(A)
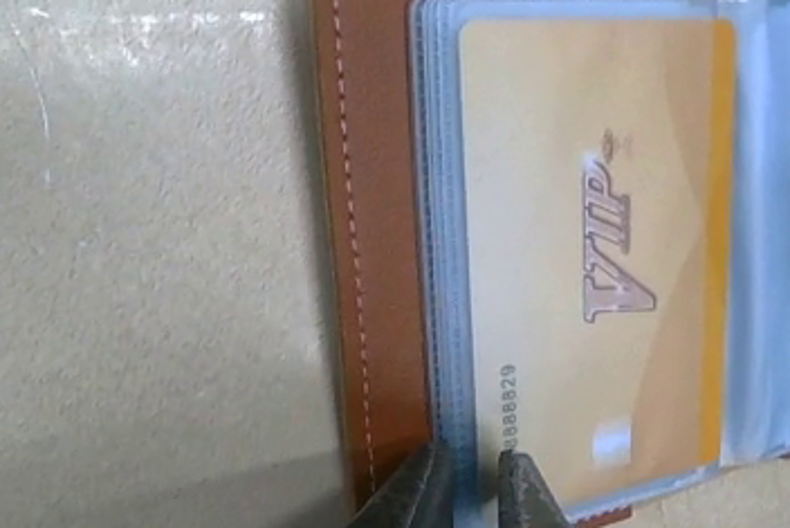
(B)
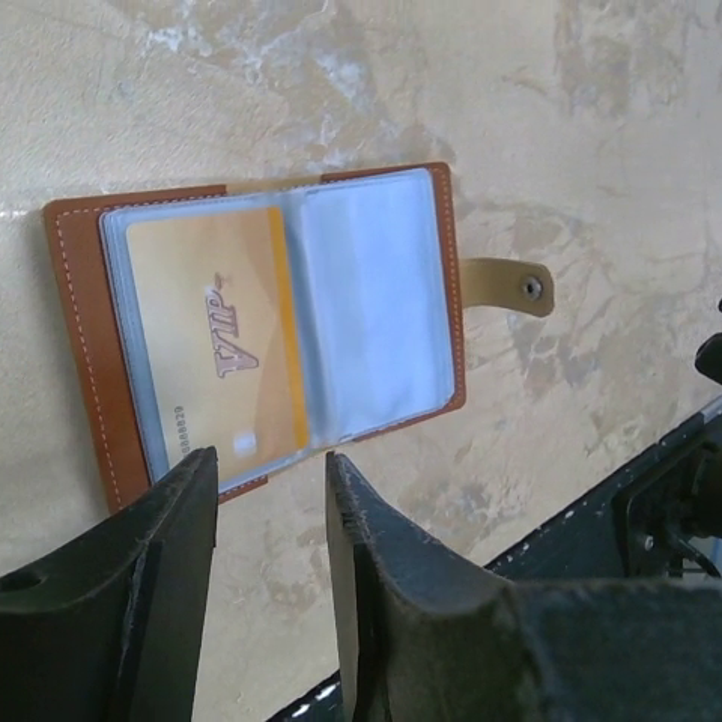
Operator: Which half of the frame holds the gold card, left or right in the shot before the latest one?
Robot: right
